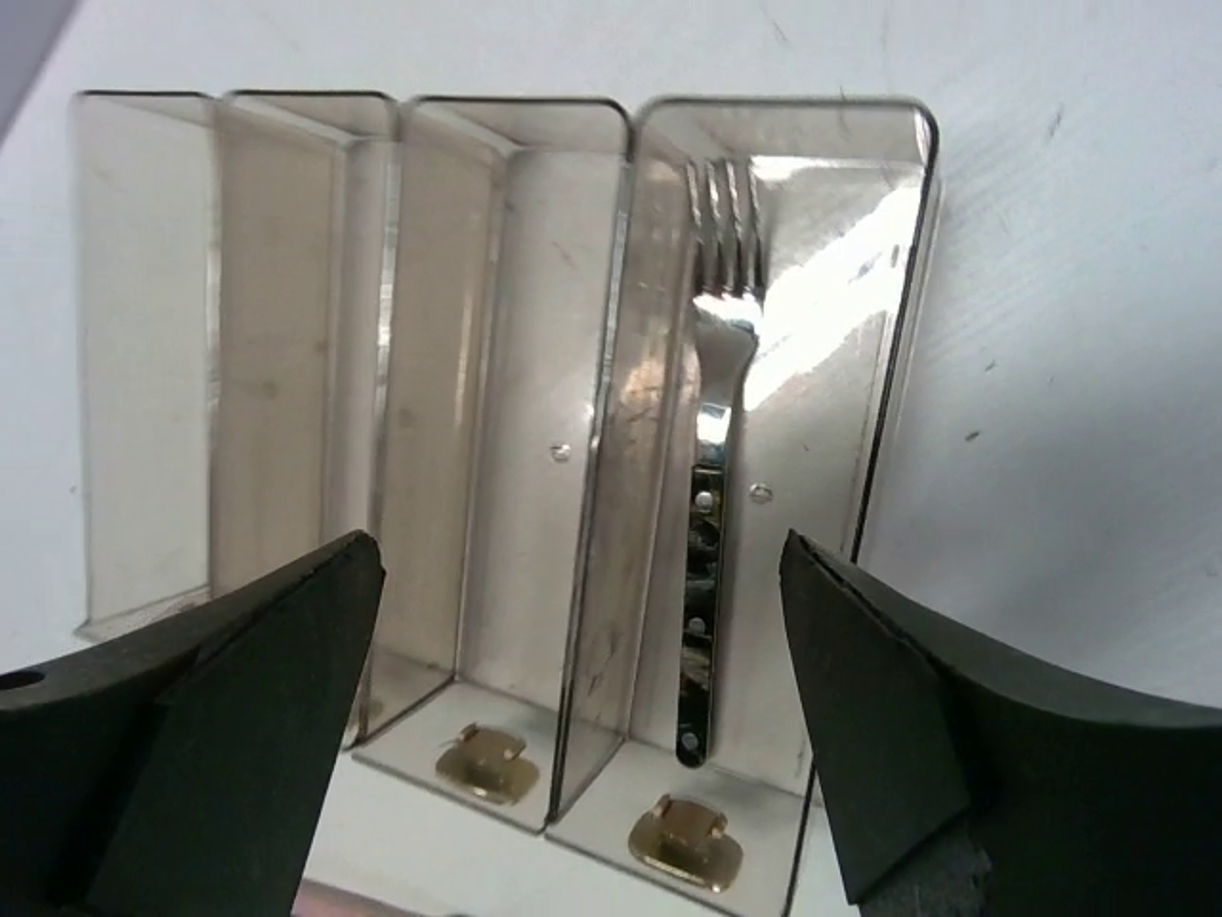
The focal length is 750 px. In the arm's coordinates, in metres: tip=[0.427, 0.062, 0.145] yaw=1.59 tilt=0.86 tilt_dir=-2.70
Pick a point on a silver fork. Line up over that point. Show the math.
Silver fork: at (707, 459)
Spot straight below the gripper: (748, 479)
Gap right in the image ≈ -0.012 m
Gap up in the image ≈ 0.007 m
Image right, in the arm's axes = (cos(yaw), sin(yaw)) = (cos(1.59), sin(1.59)) = (-0.019, 1.000)
Image up, in the arm's axes = (-sin(yaw), cos(yaw)) = (-1.000, -0.019)
Move = gap right × image right + gap up × image up = -0.012 × (-0.019, 1.000) + 0.007 × (-1.000, -0.019) = (-0.007, -0.012) m
Target = tip + move = (0.427, 0.062) + (-0.007, -0.012) = (0.420, 0.050) m
Distance to move = √((-0.007)² + (-0.012)²) = 0.014 m
Lined up already (within 0.02 m)? 0.014 < 0.02, so yes
